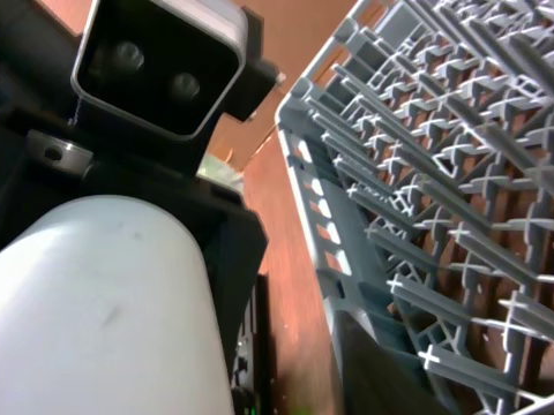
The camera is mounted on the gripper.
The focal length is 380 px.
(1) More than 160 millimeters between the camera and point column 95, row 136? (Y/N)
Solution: N
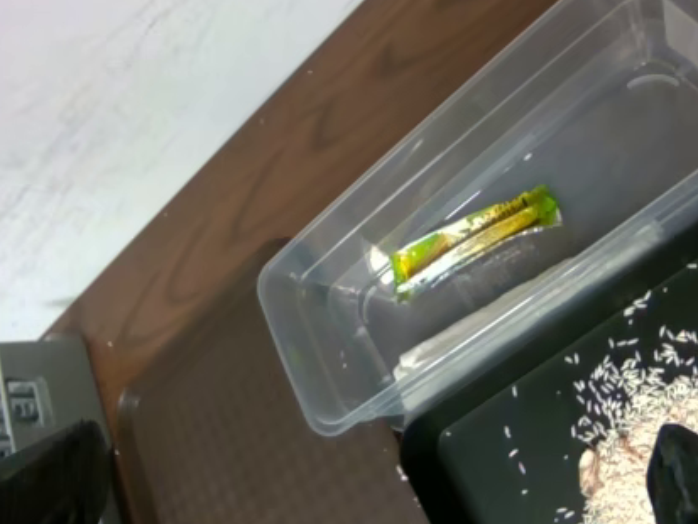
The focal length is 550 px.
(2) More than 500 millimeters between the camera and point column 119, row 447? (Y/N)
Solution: Y
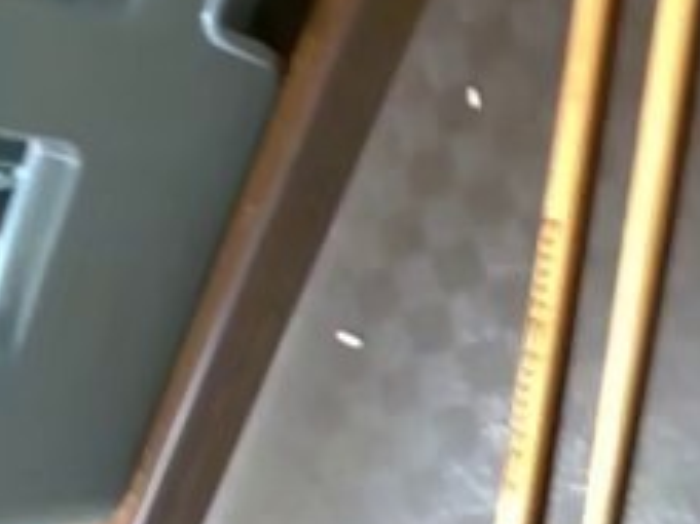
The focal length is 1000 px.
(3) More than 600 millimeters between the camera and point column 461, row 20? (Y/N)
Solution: N
